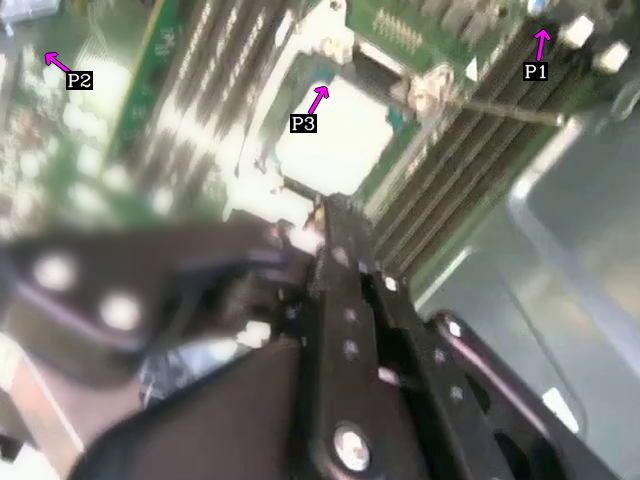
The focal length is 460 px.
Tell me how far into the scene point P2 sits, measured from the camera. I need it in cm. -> Its depth is about 17.8 cm.
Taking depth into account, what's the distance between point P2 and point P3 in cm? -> approx 11.1 cm
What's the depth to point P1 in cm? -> Roughly 18.0 cm from the viewpoint.
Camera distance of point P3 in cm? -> Around 18.5 cm.
